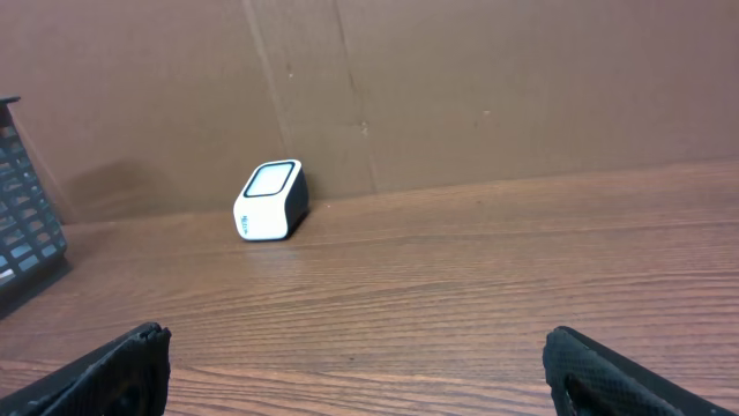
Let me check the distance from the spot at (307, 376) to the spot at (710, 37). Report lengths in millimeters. 614 mm
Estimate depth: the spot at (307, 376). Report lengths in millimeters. 328 mm
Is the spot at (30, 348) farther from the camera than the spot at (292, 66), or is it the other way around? the spot at (292, 66)
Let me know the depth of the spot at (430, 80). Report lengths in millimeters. 560 mm
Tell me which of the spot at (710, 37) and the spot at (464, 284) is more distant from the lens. the spot at (710, 37)
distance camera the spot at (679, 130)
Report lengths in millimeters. 513 mm
